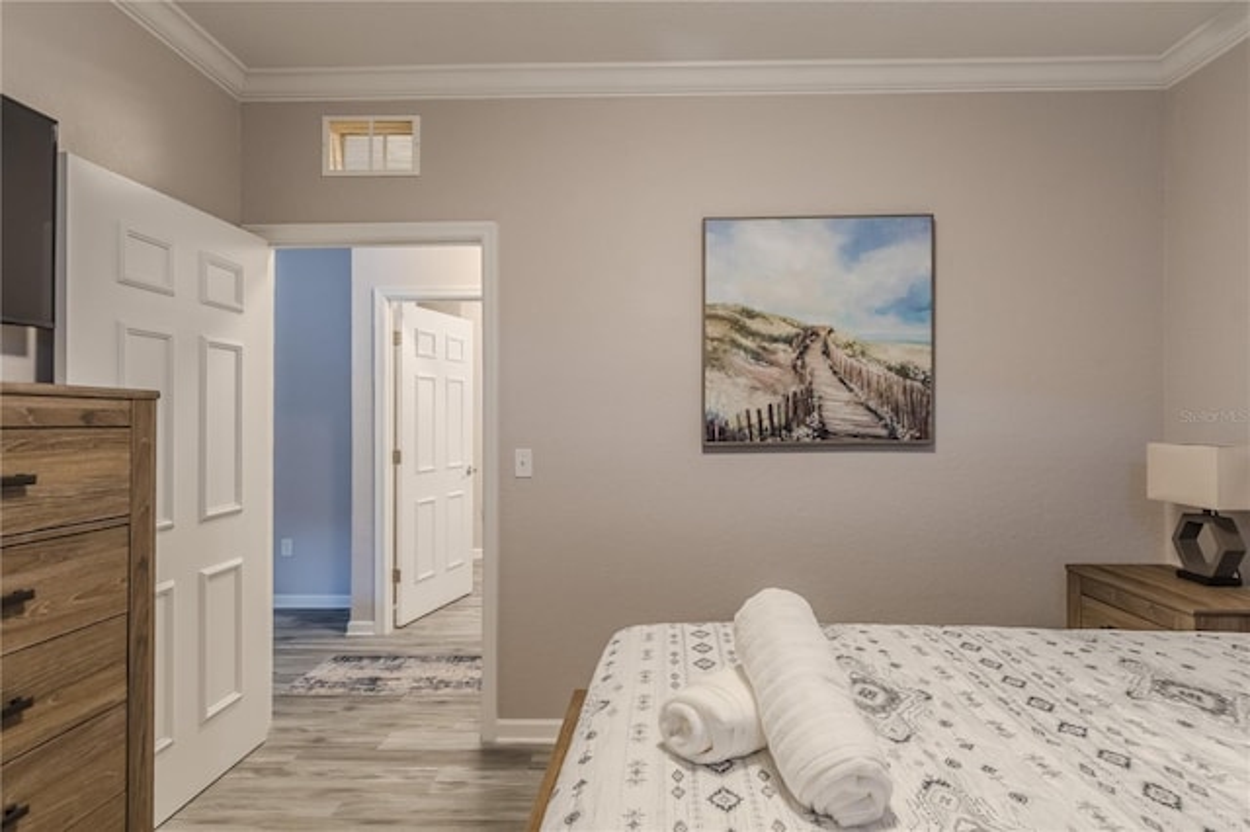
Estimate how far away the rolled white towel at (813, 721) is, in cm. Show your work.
Edge pixels: (747, 598), (863, 825)
Physical span ≈ 41.3 cm
Apparent span = √((863 - 747)² + (825 - 598)²) = 255 px
Focal length ≈ 800 px
Distance from the camera = focal length · physical span / apparent span = 800 · 41.3 / 255 = 129.6 cm
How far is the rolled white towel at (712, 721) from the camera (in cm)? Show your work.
Edge pixels: (659, 734), (756, 706)
Physical span ≈ 17.5 cm
Apparent span = √((756 - 659)² + (734 - 706)²) = 101 px
Distance from the camera = focal length · physical span / apparent span = 800 · 17.5 / 101 = 138.6 cm
